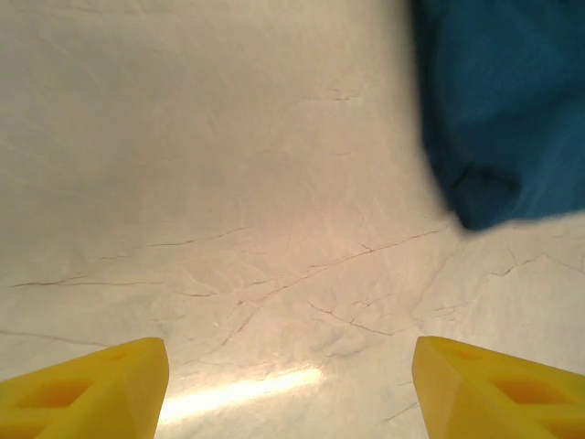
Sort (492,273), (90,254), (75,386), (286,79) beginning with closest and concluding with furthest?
(75,386) < (90,254) < (286,79) < (492,273)

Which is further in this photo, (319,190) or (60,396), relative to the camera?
(319,190)

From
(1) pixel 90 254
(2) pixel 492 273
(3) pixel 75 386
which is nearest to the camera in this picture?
(3) pixel 75 386

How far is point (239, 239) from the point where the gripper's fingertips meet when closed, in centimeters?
7.2

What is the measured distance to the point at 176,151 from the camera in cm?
14.3

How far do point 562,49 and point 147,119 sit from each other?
0.20m

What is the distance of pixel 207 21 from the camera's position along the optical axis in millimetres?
147

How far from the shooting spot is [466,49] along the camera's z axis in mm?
177

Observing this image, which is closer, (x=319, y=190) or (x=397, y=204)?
(x=319, y=190)

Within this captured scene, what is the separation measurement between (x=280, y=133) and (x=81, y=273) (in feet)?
0.32

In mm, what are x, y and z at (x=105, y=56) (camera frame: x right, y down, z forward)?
(-67, -60, 131)

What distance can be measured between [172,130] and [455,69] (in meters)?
0.14

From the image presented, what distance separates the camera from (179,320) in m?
0.15

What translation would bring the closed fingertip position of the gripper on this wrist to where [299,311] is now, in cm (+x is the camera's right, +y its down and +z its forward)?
(0.5, 0.8, 7.9)

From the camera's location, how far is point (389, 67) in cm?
19.2

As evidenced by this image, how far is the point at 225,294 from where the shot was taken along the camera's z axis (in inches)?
6.08

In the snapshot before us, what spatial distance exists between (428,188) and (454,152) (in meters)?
0.03

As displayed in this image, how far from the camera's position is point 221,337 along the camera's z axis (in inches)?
6.08

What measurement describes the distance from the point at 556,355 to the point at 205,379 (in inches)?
11.23

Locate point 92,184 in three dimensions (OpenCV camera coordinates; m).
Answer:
(-0.071, -0.013, 0.130)

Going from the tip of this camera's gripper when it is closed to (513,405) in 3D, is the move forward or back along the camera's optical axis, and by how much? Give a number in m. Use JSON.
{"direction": "back", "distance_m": 0.033}

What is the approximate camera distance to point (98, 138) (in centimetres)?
13.0

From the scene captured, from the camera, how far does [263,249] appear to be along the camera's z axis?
16.2 cm

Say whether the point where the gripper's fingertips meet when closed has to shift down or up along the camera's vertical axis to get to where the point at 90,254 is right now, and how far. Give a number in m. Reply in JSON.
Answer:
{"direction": "up", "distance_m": 0.023}

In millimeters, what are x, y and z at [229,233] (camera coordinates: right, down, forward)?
(-25, 6, 154)

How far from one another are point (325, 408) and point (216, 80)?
0.539ft

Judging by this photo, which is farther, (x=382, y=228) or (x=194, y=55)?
(x=382, y=228)
